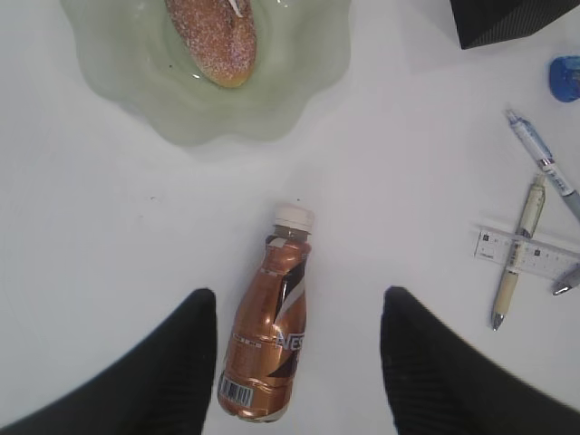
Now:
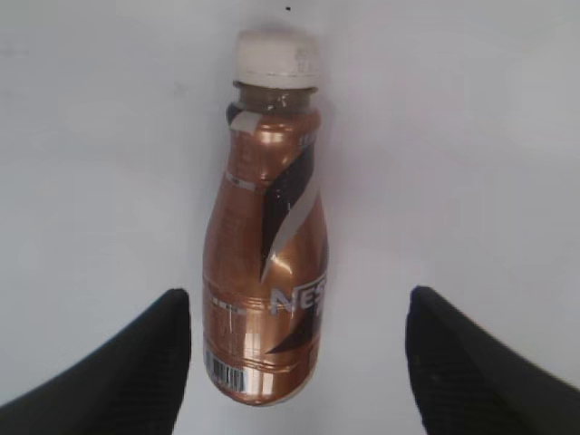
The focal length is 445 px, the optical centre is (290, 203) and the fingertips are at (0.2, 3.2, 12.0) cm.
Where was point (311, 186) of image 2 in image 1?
[302, 282]
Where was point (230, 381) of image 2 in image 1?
[240, 397]
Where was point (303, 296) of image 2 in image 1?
[292, 341]
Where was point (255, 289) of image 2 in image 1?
[268, 330]
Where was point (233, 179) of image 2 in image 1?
[265, 271]
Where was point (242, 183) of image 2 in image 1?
[270, 272]
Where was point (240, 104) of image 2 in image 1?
[275, 234]
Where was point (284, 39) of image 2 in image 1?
[301, 208]
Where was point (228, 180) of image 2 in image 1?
[262, 272]
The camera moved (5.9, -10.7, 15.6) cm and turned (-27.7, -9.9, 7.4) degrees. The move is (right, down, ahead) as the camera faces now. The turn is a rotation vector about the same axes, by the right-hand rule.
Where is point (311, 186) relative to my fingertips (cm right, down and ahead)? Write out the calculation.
Match in image 1: (302, 282)
Lens distortion: small
Without the rotation = (302, 282) rotated by (27.7, 9.9, -7.4) degrees = (379, 53)
Parallax in y = 53 − 186 = -133 px
Pixels from centre = 53 − 203 = -150 px
Depth = (focal length × move down − pixels from centre × move ahead) / parallax = (445 × (-10.7) − (-150) × 15.6) / (-133) = (-4761.5 − (-2340)) / (-133) = -2421.5 / (-133) = 18.2 cm
Right of the camera = (x − centre x) × depth / focal length = (311 − 290) × 18.2 / 445 = 0.9 cm
Down from the camera = (y − centre y) × depth / focal length = (186 − 203) × 18.2 / 445 = -0.7 cm
From the fingertips = (right, down, depth) − fingertips = (0.9, -0.7, 18.2) − (0.2, 3.2, 12.0) = (0.7, -3.9, 6.2) cm
If I closed now, would that point be between the fingertips? no
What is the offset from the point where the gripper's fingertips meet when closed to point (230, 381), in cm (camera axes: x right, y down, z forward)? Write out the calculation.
Match in image 1: (240, 397)
Lens distortion: small
Without the rotation = (240, 397) rotated by (27.7, 9.9, -7.4) degrees = (329, 170)
Parallax in y = 170 − 381 = -211 px
Pixels from centre = 170 − 203 = -33 px
Depth = (focal length × move down − pixels from centre × move ahead) / parallax = (445 × (-10.7) − (-33) × 15.6) / (-211) = (-4761.5 − (-514.8)) / (-211) = -4246.7 / (-211) = 20.1 cm
Right of the camera = (x − centre x) × depth / focal length = (230 − 290) × 20.1 / 445 = -2.7 cm
Down from the camera = (y − centre y) × depth / focal length = (381 − 203) × 20.1 / 445 = 8.0 cm
From the fingertips = (right, down, depth) − fingertips = (-2.7, 8.0, 20.1) − (0.2, 3.2, 12.0) = (-2.9, 4.8, 8.1) cm
If I closed now, would that point be between the fingertips? no
